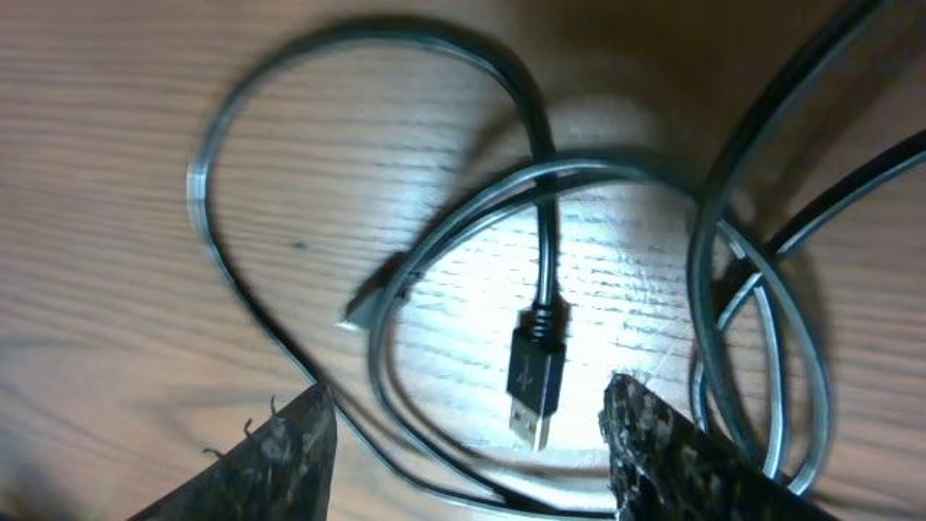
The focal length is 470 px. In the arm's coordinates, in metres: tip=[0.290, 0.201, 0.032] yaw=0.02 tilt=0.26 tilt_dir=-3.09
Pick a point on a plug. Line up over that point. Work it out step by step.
Plug: at (538, 353)
Spot straight below the gripper: (500, 315)
Offset right in the picture ≈ 0.012 m
Offset up in the picture ≈ -0.006 m
Picture right, in the arm's axes = (cos(yaw), sin(yaw)) = (cos(0.02), sin(0.02)) = (1.000, 0.020)
Picture up, in the arm's axes = (-sin(yaw), cos(yaw)) = (-0.020, 1.000)
Move = offset right * picture right + offset up * picture up = 0.012 * (1.000, 0.020) + (-0.006) * (-0.020, 1.000) = (0.012, -0.006) m
Target = tip + move = (0.290, 0.201) + (0.012, -0.006) = (0.302, 0.195) m
Distance to move = sqrt(0.012^2 + (-0.006)^2) = 0.013 m
Lined up before moving (within 0.02 m)? 0.013 < 0.02, so yes
